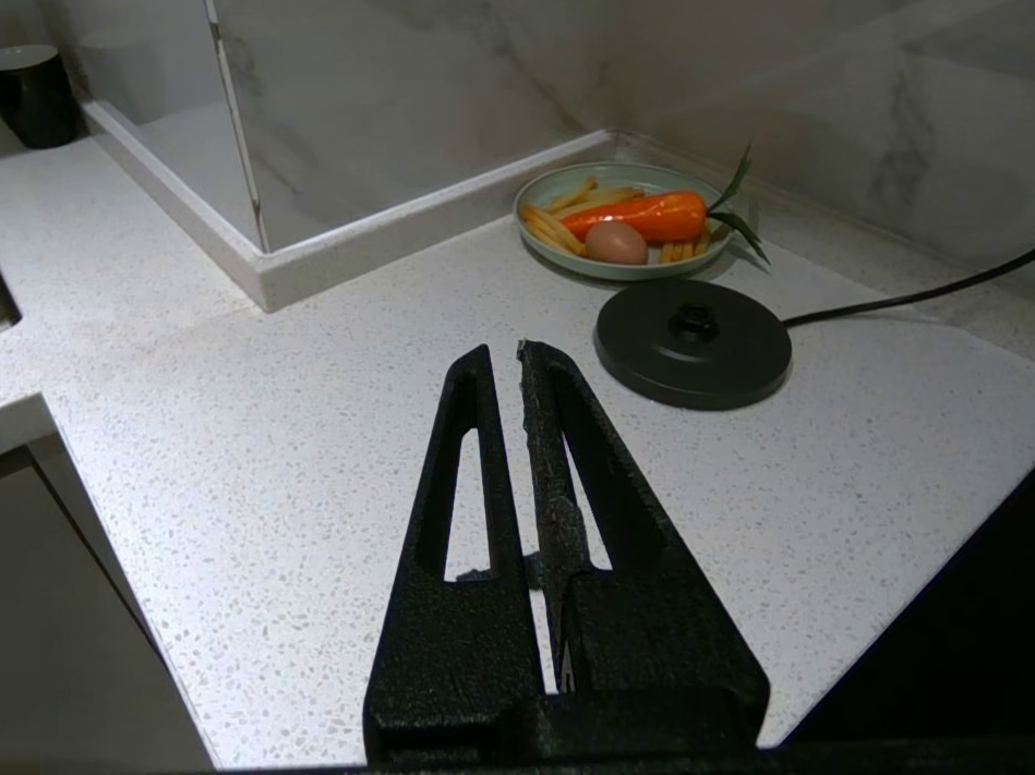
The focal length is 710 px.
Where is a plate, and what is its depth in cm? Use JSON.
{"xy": [616, 173], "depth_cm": 69.2}
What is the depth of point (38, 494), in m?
0.549
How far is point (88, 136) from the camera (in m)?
0.855
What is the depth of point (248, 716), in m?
0.332
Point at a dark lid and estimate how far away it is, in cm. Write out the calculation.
Pixel: (694, 346)
Opposite edges: (597, 328), (789, 360)
Span in pixels = sqrt((789 - 597)^2 + (360 - 328)^2) = 195 px
True span ≈ 13.6 cm
Depth = focal length * true span / span in pixels = 710 * 13.6 / 195 = 49.5 cm
